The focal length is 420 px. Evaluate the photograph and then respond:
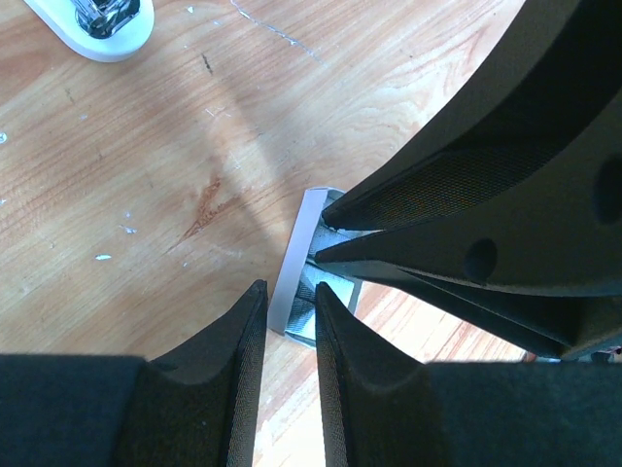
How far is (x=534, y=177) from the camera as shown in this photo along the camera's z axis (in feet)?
0.223

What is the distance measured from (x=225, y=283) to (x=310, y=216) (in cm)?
3.9

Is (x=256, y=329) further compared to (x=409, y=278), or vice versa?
(x=409, y=278)

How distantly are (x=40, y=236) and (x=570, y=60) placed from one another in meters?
0.126

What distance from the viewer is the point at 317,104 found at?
0.165 meters

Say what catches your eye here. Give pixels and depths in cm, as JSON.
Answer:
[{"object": "stapler", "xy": [101, 21], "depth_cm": 10.9}]

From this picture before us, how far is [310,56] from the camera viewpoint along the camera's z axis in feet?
0.533

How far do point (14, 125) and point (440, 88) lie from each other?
0.598 feet

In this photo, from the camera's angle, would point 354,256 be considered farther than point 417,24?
No

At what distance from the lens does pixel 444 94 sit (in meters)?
0.214

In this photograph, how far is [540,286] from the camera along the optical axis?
0.207 ft

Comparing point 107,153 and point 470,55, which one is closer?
point 107,153

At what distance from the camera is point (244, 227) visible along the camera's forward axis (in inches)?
5.82

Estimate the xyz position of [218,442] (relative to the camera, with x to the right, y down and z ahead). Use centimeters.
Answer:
(-1.3, 3.0, 5.9)

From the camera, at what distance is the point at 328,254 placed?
14.1 centimetres

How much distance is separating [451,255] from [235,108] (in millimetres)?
91

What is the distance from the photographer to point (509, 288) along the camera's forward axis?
0.072m

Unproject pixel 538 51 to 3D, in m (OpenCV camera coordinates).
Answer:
(0.038, -0.030, 0.072)
